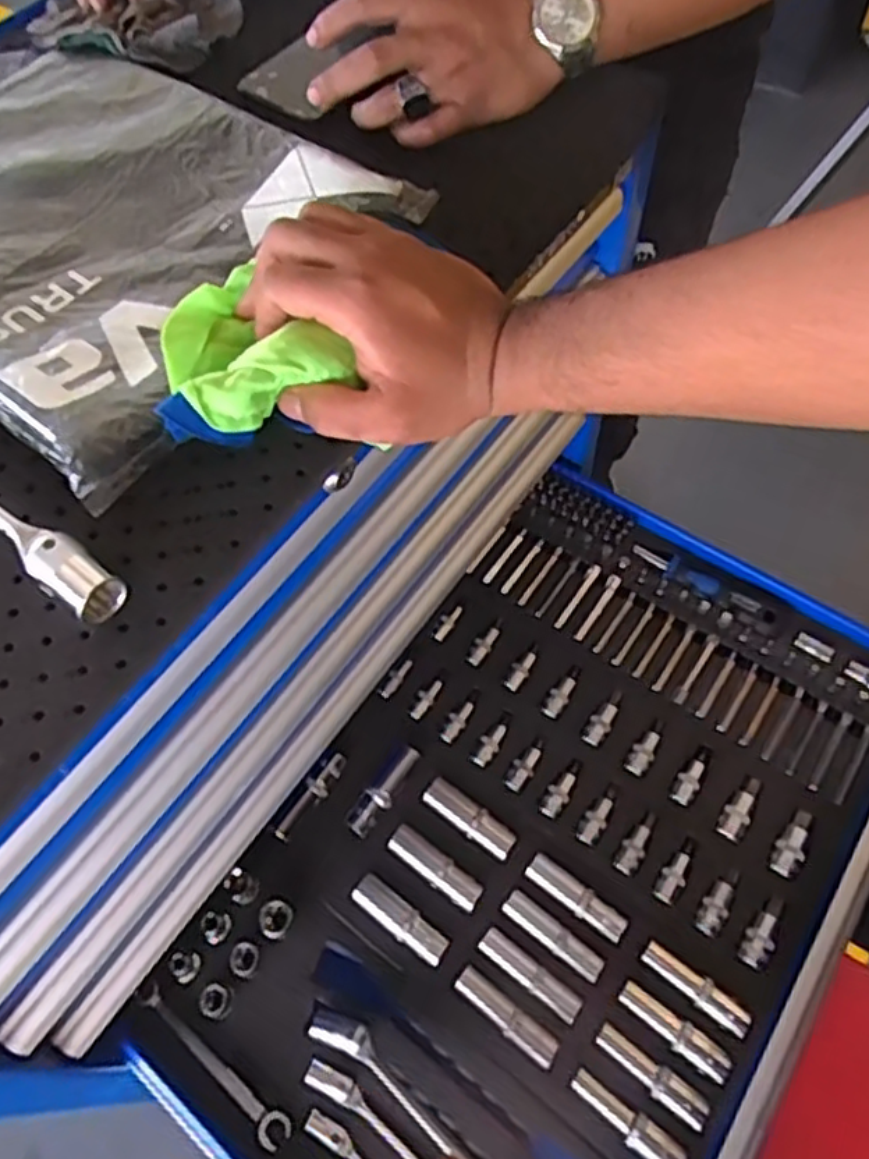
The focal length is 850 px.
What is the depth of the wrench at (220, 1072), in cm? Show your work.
Edges: (142, 998), (286, 1143)
Actual size across the line of sight: about 14.3 cm
Size in the image = sqrt((286 - 142)^2 + (1143 - 998)^2) = 204 px
Distance = focal length * actual size / size in the image = 850 * 14.3 / 204 = 59.6 cm
